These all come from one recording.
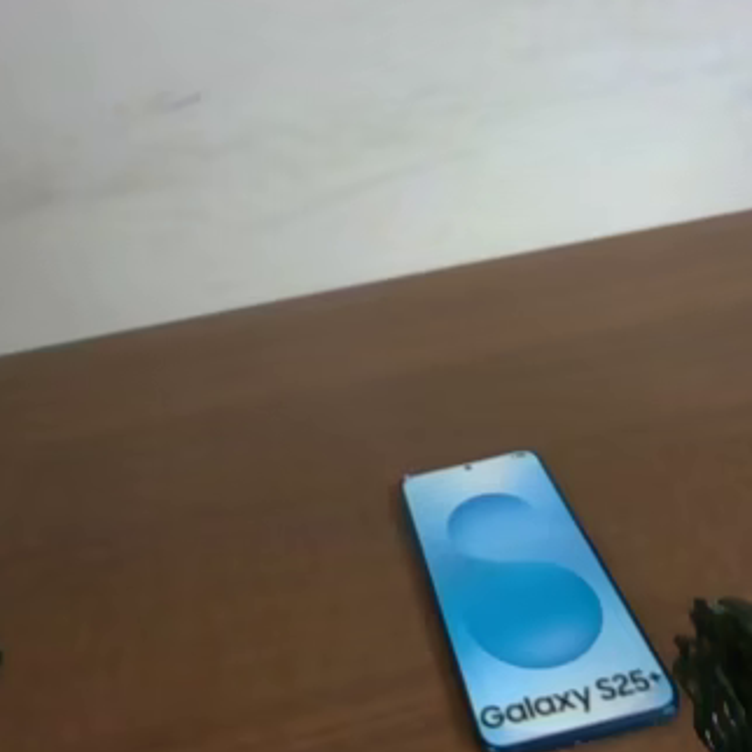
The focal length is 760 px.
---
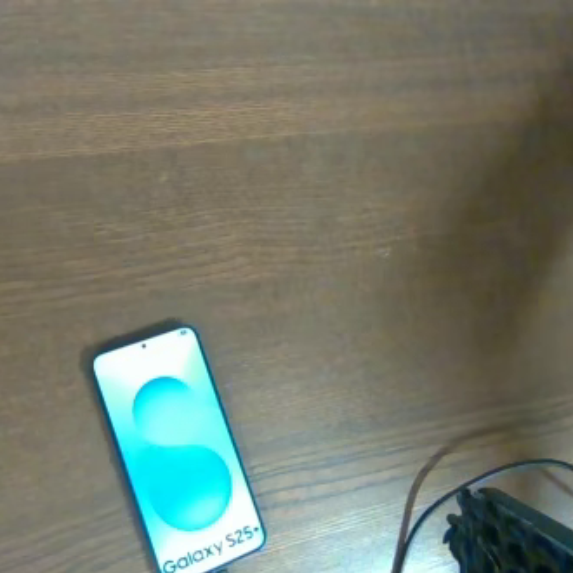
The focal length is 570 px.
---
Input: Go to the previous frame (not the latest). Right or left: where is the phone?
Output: right
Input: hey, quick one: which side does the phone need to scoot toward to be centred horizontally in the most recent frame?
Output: right
